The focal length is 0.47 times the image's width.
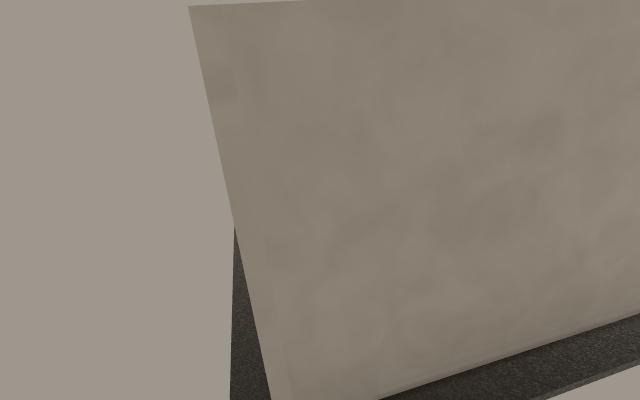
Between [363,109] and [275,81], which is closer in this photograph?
[275,81]

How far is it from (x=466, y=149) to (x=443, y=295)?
2.437 ft

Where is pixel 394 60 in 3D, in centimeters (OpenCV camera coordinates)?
(27.9, -52.2, 115.6)

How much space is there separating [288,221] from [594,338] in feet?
6.872

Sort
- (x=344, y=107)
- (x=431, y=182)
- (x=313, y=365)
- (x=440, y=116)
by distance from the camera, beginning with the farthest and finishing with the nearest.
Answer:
(x=313, y=365), (x=431, y=182), (x=440, y=116), (x=344, y=107)

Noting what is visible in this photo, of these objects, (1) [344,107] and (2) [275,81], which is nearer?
(2) [275,81]

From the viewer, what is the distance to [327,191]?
124.7cm

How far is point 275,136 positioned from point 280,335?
889mm

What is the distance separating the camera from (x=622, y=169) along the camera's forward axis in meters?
1.623

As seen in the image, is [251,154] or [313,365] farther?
[313,365]

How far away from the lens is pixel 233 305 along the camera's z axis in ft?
8.506

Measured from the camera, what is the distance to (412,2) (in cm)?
111.0

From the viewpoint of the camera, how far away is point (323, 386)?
155.8 cm

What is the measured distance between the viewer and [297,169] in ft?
3.902

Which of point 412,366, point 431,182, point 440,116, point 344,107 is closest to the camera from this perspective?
point 344,107

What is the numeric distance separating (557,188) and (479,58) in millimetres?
813

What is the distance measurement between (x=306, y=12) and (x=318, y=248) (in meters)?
0.881

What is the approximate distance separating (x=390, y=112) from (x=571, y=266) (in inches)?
57.51

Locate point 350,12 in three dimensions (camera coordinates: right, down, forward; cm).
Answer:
(10.6, -64.9, 106.9)

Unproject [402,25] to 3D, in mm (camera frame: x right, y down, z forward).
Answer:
(301, -636, 1126)

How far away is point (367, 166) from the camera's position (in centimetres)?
125.8

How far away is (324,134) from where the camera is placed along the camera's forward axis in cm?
117.5

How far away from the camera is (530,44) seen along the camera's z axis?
1275 mm
